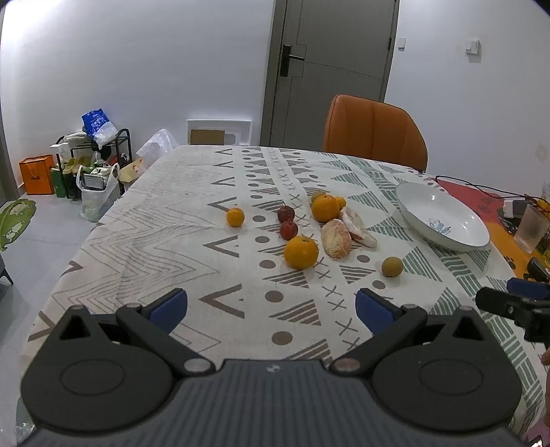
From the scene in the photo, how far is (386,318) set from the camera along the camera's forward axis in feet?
0.333

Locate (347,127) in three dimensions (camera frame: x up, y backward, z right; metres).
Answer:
(0.363, -0.832, 0.264)

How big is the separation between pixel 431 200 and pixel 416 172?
0.761ft

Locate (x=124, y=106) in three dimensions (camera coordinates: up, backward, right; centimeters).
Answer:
(91.8, -151.7, -110.8)

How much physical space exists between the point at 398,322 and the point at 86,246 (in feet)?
1.140

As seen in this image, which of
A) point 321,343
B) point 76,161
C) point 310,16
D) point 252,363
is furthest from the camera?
point 76,161

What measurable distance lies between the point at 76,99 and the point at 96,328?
227.3 centimetres

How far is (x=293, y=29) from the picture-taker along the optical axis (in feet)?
4.402

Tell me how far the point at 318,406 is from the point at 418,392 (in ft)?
0.080

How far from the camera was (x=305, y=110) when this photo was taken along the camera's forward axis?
1.693 meters

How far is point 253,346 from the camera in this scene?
0.207 m

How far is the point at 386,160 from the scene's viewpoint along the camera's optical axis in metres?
0.938

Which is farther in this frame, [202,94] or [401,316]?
[202,94]

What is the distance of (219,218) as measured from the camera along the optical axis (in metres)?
0.355

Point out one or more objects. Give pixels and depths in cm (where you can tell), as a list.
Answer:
- glass (533,228)
- rack (129,150): 168.7 cm
- small tangerine (235,217): 33.9 cm
- table (172,223): 33.2 cm
- empty white plate (443,216): 43.9 cm
- small brownish round fruit (392,266): 28.9 cm

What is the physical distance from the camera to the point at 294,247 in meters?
0.283

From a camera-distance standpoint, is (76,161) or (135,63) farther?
(76,161)

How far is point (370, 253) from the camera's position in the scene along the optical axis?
0.332 metres
